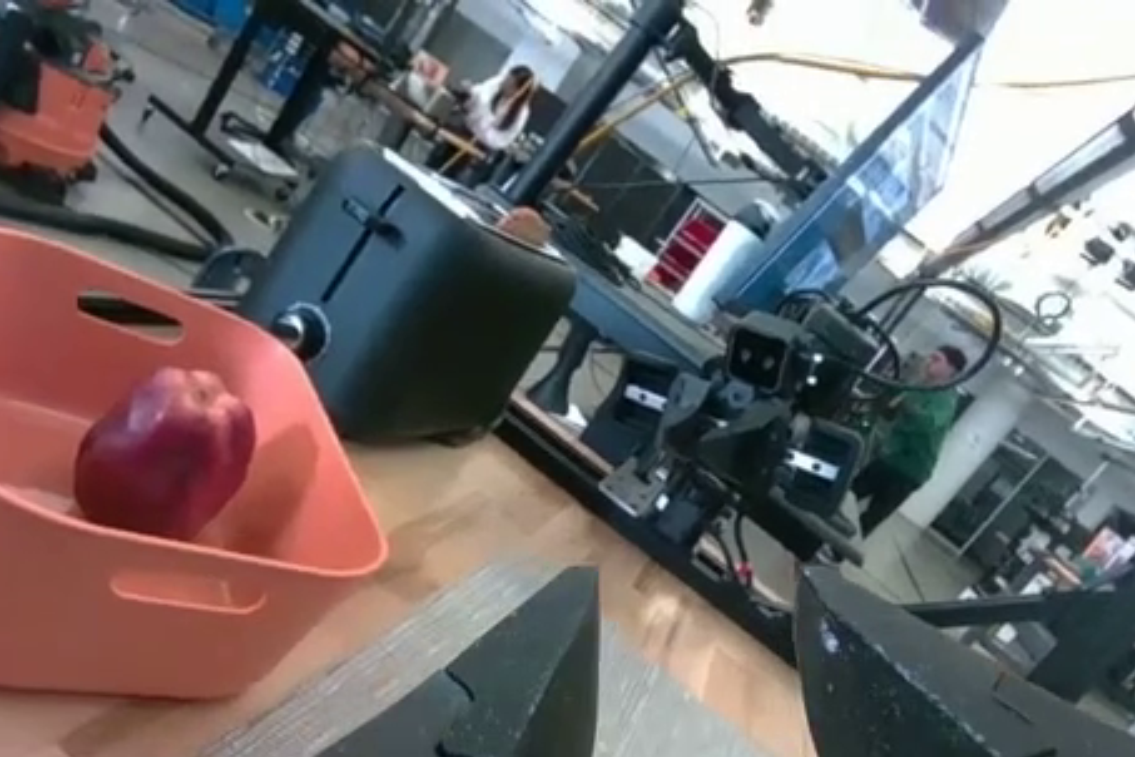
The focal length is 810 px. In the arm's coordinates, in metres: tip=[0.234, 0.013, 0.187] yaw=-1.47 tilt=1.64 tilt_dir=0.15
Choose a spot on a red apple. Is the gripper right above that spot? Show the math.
Red apple: at (164, 452)
Spot straight below the gripper: below the picture
Error right in the picture ~ -0.135 m
Error up in the picture ~ 0.209 m
Picture right, in the arm's axes = (cos(yaw), sin(yaw)) = (cos(-1.47), sin(-1.47)) = (0.101, -0.995)
Picture up, in the arm's axes = (-sin(yaw), cos(yaw)) = (0.995, 0.101)
Move = error right * picture right + error up * picture up = -0.135 * (0.101, -0.995) + 0.209 * (0.995, 0.101) = (0.194, 0.155) m
Goal = tip + move = (0.234, 0.013) + (0.194, 0.155) = (0.428, 0.168) m
Length of the move = sqrt(0.194**2 + 0.155**2) = 0.248 m
Lined up (within 0.02 m)? 0.248 >= 0.02, so no
